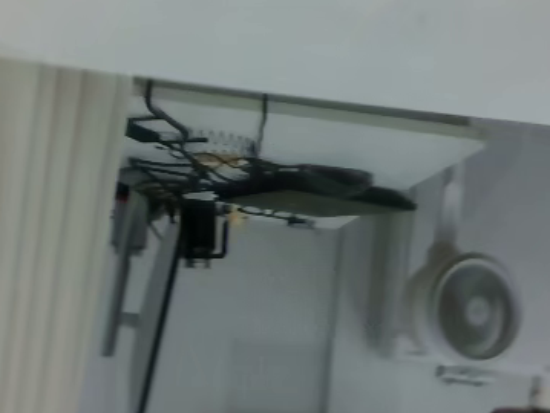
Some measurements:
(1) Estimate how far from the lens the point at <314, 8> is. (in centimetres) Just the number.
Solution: 50
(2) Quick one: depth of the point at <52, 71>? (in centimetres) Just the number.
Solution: 71
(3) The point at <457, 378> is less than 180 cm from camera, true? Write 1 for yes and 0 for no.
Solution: 0
